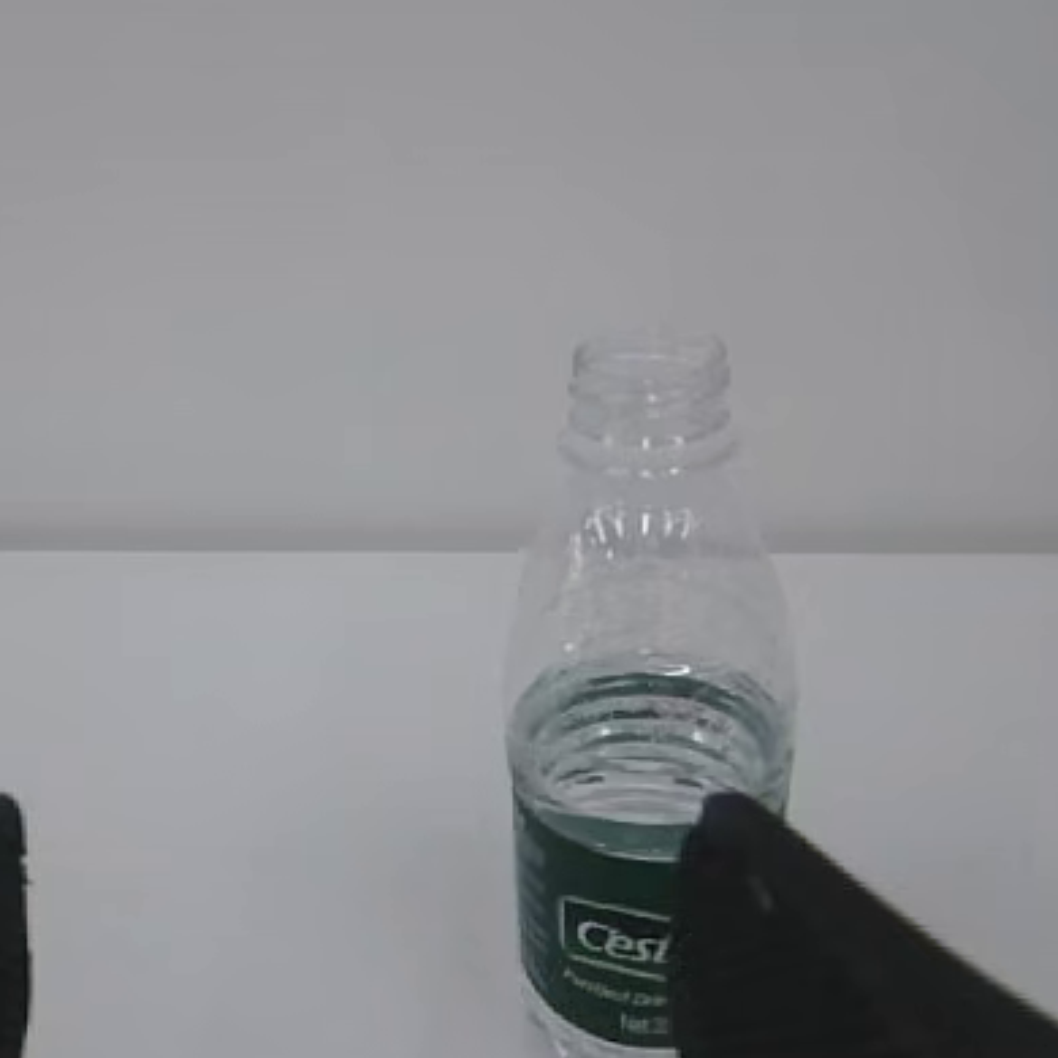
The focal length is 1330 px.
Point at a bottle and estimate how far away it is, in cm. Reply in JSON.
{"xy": [649, 655], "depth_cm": 26.9}
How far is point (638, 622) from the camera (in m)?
0.267
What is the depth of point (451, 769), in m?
0.428
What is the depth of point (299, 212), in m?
0.502
